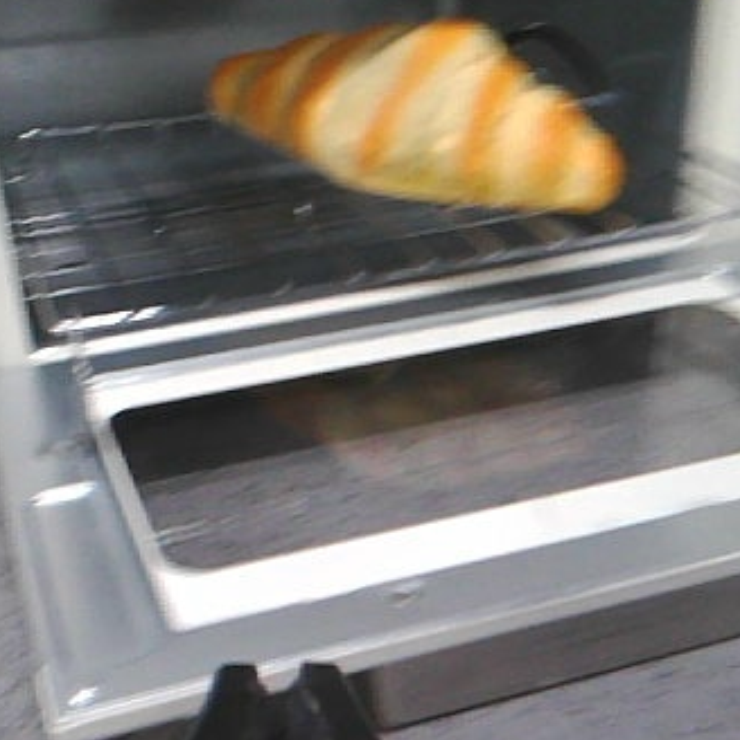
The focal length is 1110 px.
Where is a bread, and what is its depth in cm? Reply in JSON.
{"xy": [427, 111], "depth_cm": 34.9}
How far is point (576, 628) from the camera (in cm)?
26.8
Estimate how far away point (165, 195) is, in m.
0.53
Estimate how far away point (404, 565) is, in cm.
26.8
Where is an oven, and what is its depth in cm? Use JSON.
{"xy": [468, 456], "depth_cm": 37.5}
